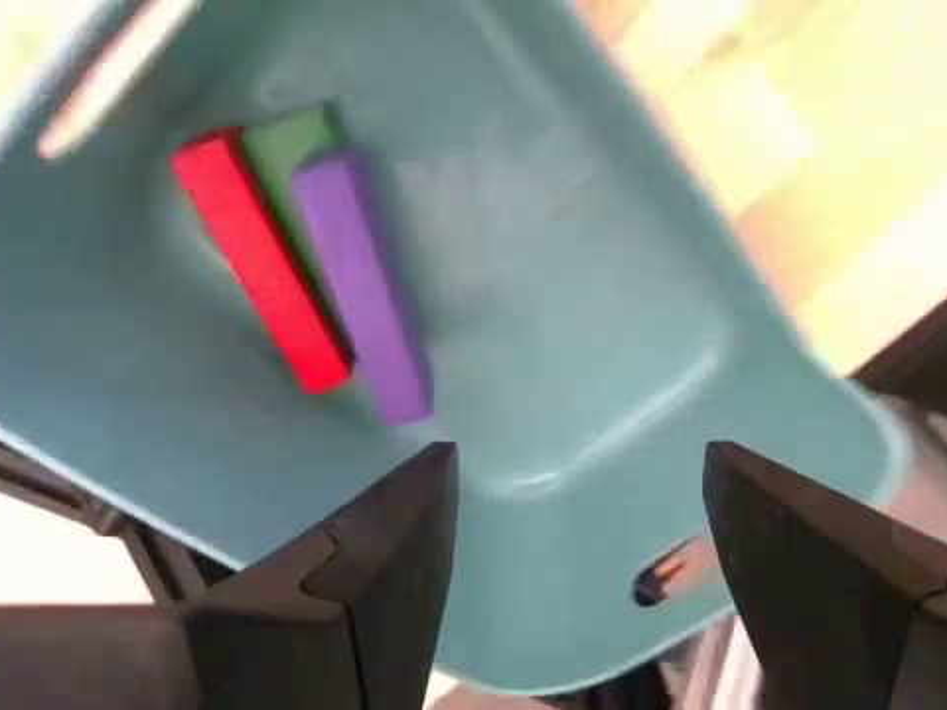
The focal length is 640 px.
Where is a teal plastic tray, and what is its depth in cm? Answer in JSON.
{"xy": [616, 354], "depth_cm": 23.4}
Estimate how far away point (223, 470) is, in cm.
17.4
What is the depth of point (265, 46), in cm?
16.5
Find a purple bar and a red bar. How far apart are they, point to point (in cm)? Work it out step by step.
Purple bar: at (330, 196), depth ≈ 15.2 cm
Red bar: at (208, 164), depth ≈ 15.8 cm
Difference in the image plane ≈ 3.4 cm
Depth difference = 15.8 − 15.2 = 0.6 cm
Total distance = √(difference in the image plane² + depth difference²) = √(3.4² + 0.6²) = 3.5 cm
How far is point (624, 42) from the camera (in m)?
0.178
